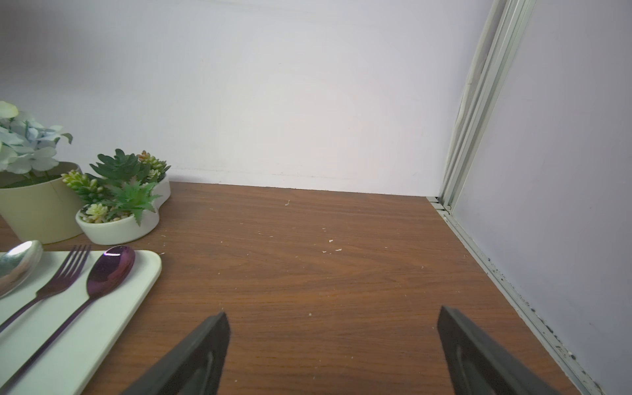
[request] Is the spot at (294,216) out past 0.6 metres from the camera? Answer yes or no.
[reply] no
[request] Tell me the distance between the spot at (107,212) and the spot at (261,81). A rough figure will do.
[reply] 0.30 metres
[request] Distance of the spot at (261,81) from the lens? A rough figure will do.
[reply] 0.40 metres
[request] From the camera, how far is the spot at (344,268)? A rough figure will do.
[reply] 0.30 metres
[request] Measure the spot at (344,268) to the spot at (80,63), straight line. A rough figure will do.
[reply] 0.54 metres
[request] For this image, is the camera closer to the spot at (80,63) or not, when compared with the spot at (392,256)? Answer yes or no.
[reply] no
